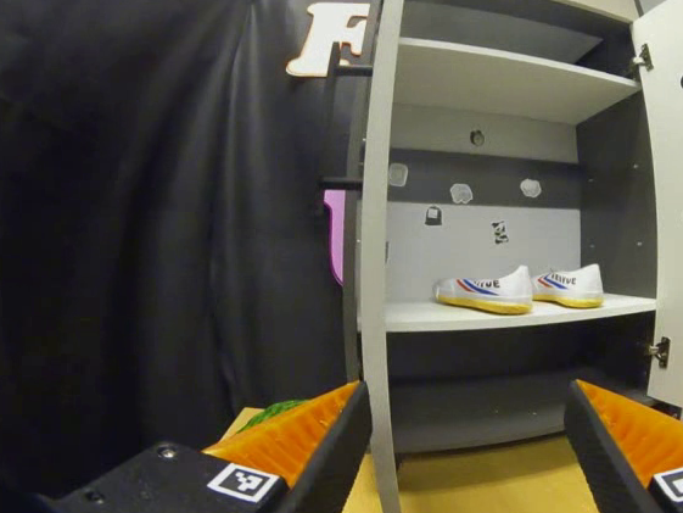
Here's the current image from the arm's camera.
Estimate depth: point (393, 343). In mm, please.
705 mm
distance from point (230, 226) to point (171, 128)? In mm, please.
293 mm
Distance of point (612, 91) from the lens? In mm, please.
518 mm
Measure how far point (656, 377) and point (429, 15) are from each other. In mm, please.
865 mm
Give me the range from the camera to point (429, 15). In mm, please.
617 mm
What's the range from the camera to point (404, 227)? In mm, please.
733 mm
